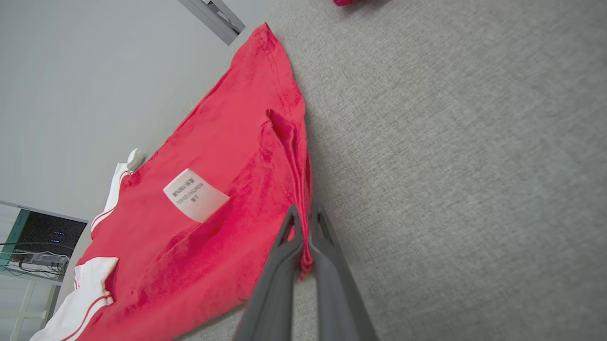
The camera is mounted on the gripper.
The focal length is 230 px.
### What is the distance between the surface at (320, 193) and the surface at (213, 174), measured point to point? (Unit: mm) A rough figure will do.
They're about 101 mm apart.

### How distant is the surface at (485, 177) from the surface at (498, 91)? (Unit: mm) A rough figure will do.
Around 40 mm, point to point.

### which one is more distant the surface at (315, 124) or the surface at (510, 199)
It's the surface at (315, 124).

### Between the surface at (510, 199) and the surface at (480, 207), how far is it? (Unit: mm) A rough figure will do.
Approximately 10 mm.

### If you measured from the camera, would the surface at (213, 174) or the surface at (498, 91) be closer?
The surface at (498, 91) is the nearer one.

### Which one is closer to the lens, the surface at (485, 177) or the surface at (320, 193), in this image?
It's the surface at (485, 177).

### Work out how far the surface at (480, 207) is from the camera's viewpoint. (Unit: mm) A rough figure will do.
Approximately 92 mm.

